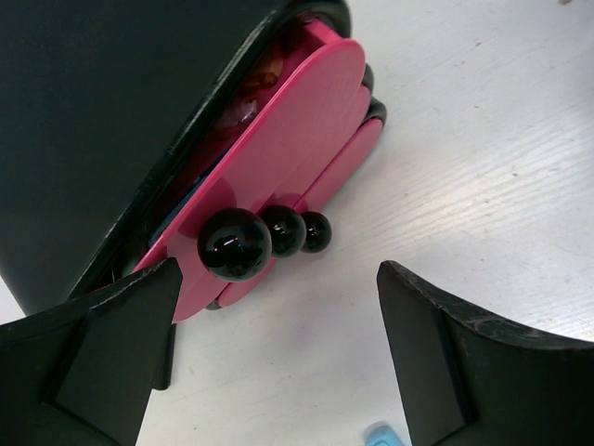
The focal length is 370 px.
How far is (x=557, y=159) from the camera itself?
237 millimetres

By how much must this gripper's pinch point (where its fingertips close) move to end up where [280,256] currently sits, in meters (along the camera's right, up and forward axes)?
(0.000, -0.001, 0.058)

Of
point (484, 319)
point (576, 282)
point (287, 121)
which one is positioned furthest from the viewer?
point (576, 282)

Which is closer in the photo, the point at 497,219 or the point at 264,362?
the point at 497,219

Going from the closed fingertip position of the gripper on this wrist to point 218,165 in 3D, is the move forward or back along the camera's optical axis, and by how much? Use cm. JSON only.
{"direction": "back", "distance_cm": 1.8}

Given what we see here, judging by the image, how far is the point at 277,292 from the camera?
0.31m

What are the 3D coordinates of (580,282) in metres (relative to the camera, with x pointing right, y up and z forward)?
(0.186, -0.036, 0.230)

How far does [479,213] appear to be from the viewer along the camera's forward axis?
25.4 centimetres

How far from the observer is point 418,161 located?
270 mm

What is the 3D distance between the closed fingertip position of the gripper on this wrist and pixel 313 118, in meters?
0.07

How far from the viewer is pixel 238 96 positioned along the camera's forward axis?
0.13m

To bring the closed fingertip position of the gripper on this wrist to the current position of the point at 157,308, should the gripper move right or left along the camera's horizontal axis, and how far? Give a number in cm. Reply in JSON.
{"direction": "left", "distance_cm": 4.1}

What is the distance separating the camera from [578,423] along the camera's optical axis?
0.05 m

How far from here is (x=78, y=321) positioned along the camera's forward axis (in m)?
0.08

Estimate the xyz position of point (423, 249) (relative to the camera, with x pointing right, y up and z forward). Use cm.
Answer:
(9.8, -1.7, 26.6)

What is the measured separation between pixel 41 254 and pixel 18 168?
39 millimetres

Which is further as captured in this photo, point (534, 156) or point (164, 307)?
point (534, 156)

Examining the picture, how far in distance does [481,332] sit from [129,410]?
98 millimetres

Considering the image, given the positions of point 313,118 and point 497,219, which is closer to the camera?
point 313,118

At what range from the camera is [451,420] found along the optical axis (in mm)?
82

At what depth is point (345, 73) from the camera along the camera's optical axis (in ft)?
0.48

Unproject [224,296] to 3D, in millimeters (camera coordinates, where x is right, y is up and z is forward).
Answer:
(-48, -51, 263)

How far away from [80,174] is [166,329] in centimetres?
6.9

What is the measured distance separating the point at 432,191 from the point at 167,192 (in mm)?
199

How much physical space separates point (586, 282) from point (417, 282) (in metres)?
0.19

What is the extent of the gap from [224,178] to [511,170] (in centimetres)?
20.9

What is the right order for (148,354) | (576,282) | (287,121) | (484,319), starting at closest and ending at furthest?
(484,319) → (148,354) → (287,121) → (576,282)
